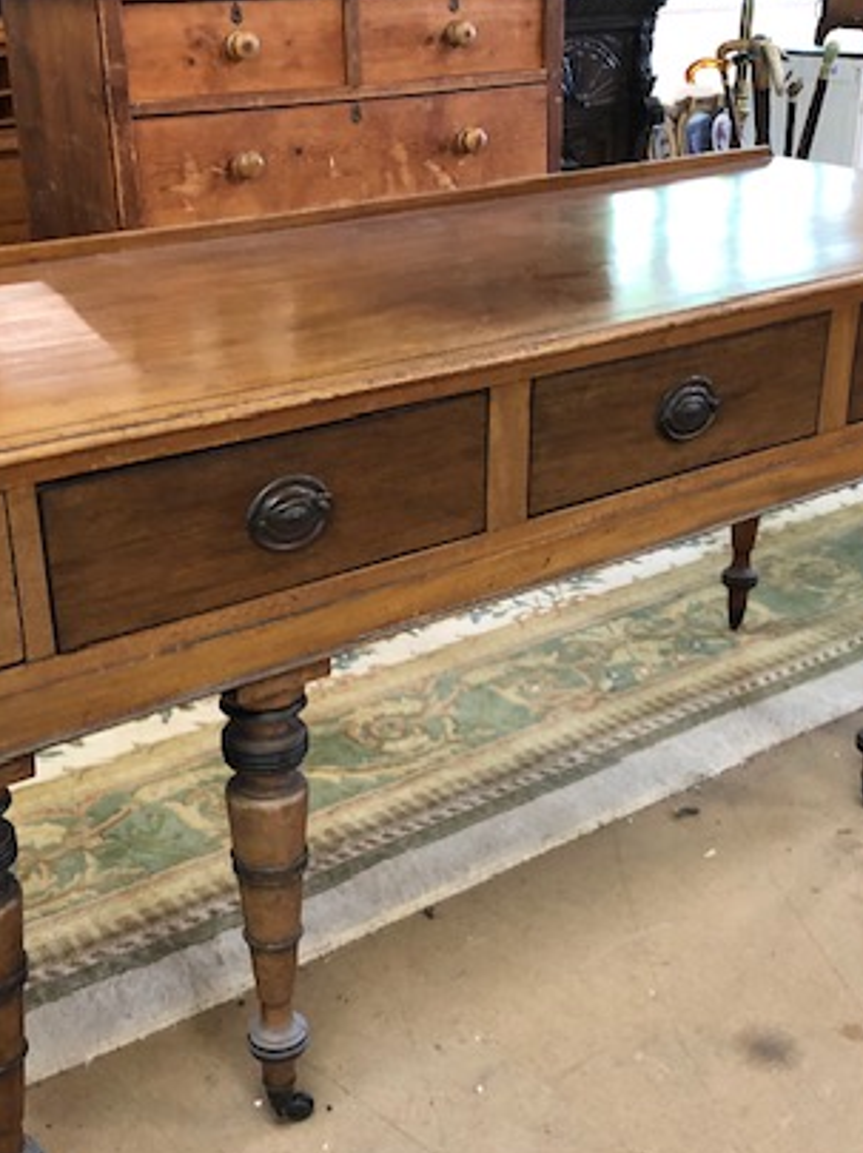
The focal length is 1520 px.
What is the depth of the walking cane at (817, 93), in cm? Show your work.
Endpoints: (832, 40), (803, 159)
Physical span ~ 28.2 cm
Apparent span = sqrt((832 - 803)**2 + (159 - 40)**2) = 122 px
Depth = focal length * physical span / apparent span = 1520 * 28.2 / 122 = 351.3 cm
